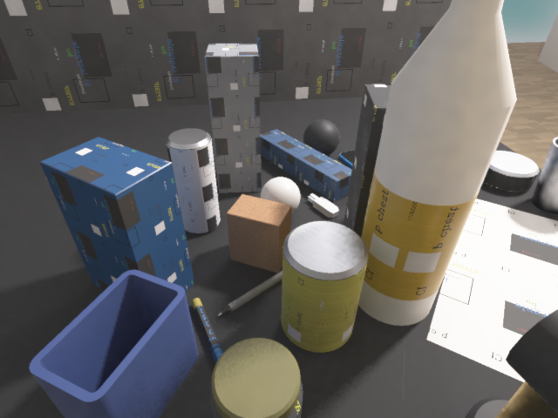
what depth is the can at pixel (194, 178) at
~0.433 m
What's the camera depth reading for the pen at pixel (252, 293)?
~0.397 m
Give an estimate of the distance between the can at pixel (194, 178) and the pen at pixel (252, 293).
~0.153 m
So is the box at pixel (258, 232) further from the camera than 0.32 m, would you say?
yes
Nearer to camera: the spot at pixel (108, 263), or the plug at pixel (323, 205)?
the spot at pixel (108, 263)
What distance separates the spot at pixel (418, 218) from the camera?
~0.294 m
How long would a straight line from the spot at pixel (187, 98) to the plug at pixel (323, 205) be?
~0.512 m
